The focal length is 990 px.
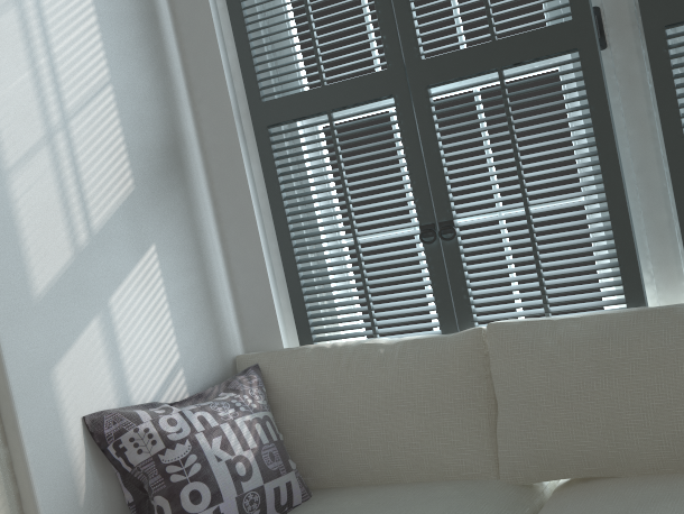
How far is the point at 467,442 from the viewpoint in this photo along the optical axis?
2.19 m

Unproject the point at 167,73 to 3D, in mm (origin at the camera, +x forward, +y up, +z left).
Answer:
(2482, 457, 435)

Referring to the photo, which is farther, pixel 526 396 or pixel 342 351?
pixel 342 351

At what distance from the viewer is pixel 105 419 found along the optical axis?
2.08 meters

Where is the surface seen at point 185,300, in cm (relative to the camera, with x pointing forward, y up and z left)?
(241, -10, 38)

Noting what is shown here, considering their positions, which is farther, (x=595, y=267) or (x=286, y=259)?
(x=286, y=259)

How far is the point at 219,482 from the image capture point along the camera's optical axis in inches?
82.5

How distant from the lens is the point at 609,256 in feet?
6.94

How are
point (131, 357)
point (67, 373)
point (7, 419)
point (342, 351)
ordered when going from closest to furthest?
point (7, 419), point (67, 373), point (131, 357), point (342, 351)

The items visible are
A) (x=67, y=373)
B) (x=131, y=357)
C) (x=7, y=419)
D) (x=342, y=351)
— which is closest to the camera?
(x=7, y=419)

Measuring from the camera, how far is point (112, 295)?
7.18ft

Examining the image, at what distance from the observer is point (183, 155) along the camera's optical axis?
2489 millimetres

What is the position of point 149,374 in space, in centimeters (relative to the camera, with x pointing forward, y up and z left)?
(226, -27, 44)

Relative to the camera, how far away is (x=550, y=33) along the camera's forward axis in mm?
2092

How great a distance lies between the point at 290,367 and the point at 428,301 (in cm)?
39

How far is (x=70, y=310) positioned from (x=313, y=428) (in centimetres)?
65

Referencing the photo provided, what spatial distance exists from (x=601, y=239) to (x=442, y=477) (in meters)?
0.63

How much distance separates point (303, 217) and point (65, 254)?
2.15 feet

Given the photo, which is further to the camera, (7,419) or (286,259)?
(286,259)

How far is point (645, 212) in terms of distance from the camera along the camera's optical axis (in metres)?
2.12

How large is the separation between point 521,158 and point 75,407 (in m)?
1.08

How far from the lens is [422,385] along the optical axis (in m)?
2.24

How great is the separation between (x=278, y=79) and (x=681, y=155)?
1.00 metres
